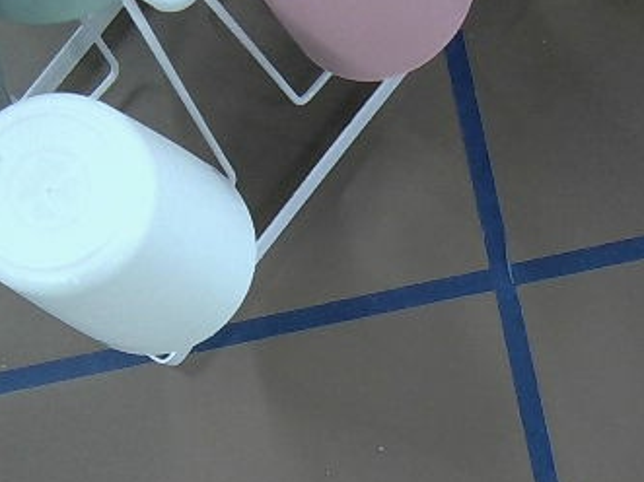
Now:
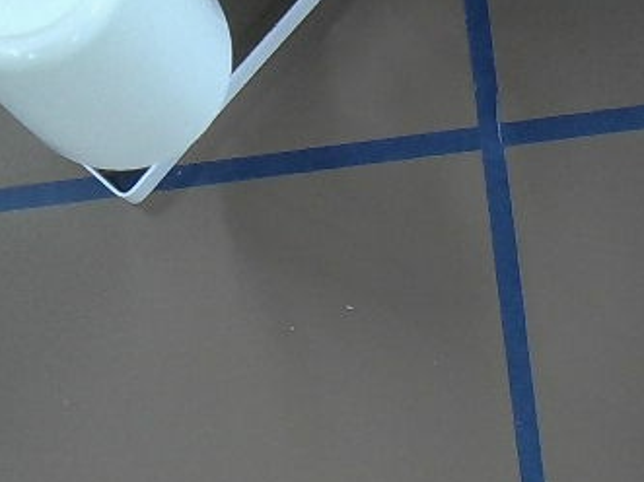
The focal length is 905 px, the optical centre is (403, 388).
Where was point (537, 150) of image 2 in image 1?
[548, 286]
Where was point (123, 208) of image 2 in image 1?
[163, 371]
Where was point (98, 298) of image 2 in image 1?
[143, 457]
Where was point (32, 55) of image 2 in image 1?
[76, 281]
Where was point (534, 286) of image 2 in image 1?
[556, 415]
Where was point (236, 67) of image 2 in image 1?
[260, 235]
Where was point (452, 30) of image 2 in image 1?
[458, 182]
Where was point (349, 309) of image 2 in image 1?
[381, 450]
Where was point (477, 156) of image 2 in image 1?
[491, 296]
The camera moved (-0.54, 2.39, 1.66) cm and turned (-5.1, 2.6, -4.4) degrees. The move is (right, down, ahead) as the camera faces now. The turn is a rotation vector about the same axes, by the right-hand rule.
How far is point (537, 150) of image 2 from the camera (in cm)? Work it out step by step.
Match in image 1: (548, 286)
Lens distortion: small
With the camera's turn undone = (548, 286) rotated by (5.1, -2.6, 4.4) degrees = (518, 214)
Parallax in y = 214 − 150 = 64 px
Pixels from centre = 214 − 388 = -174 px
Depth = (focal length × move down − pixels from centre × move ahead) / parallax = (905 × 2.39 − (-174) × 1.66) / 64 = (2162.95 − (-288.84)) / 64 = 2451.79 / 64 = 38.3 cm
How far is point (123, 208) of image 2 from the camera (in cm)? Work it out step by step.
Match in image 1: (163, 371)
Lens distortion: small
With the camera's turn undone = (163, 371) rotated by (5.1, -2.6, 4.4) degrees = (122, 269)
Parallax in y = 269 − 208 = 61 px
Pixels from centre = 269 − 388 = -119 px
Depth = (focal length × move down − pixels from centre × move ahead) / parallax = (905 × 2.39 − (-119) × 1.66) / 61 = (2162.95 − (-197.54)) / 61 = 2360.49 / 61 = 38.7 cm
